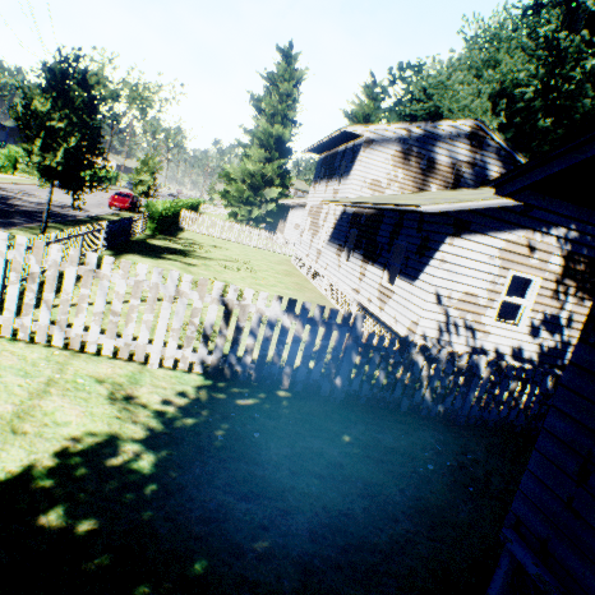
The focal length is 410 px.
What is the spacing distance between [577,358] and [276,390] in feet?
18.4

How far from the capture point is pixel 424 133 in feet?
65.7

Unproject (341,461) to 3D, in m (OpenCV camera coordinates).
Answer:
(0.69, 2.57, 6.62)

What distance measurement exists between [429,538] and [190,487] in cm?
313

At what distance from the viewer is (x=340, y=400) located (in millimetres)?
8882

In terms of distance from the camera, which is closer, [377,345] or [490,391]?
[377,345]

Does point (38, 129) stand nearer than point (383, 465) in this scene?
No

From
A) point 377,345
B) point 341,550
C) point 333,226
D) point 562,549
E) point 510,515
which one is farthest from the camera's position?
point 333,226

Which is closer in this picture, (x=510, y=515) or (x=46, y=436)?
(x=510, y=515)

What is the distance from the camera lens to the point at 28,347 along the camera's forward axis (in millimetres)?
7291

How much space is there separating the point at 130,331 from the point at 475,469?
678 centimetres

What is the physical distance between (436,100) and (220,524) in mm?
35795

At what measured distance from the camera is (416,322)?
37.4 feet

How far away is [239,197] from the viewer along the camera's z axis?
156 ft

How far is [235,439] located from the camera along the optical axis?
20.9ft

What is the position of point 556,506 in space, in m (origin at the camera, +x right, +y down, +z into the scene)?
(2.35, 1.89, 3.90)

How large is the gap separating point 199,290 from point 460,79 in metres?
34.5

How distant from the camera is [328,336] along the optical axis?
27.3 ft

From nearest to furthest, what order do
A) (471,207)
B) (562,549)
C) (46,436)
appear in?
1. (562,549)
2. (46,436)
3. (471,207)

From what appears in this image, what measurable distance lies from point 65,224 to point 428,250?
58.2 feet

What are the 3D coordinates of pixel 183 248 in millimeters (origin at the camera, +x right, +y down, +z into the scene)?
(-6646, -2900, 23417)

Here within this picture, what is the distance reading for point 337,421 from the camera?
788 centimetres

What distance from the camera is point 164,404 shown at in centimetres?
677
